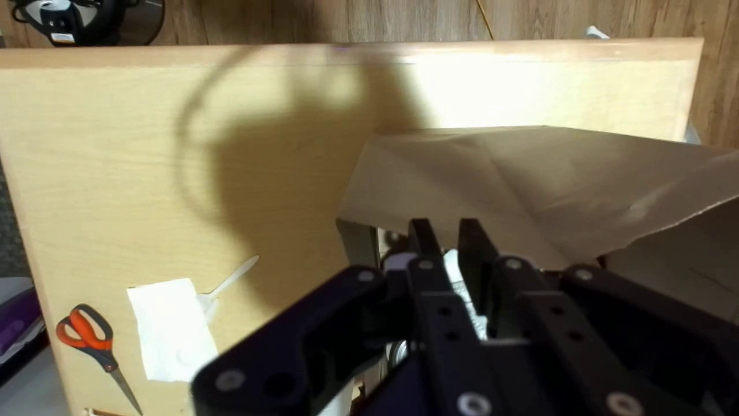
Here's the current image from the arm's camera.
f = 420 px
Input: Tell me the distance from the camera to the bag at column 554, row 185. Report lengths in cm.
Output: 27.3 cm
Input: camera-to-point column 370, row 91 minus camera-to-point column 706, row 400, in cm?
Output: 43.9 cm
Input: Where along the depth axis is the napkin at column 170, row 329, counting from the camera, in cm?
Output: 65.4 cm
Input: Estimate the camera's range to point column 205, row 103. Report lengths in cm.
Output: 54.3 cm
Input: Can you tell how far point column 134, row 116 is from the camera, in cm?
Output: 55.2 cm
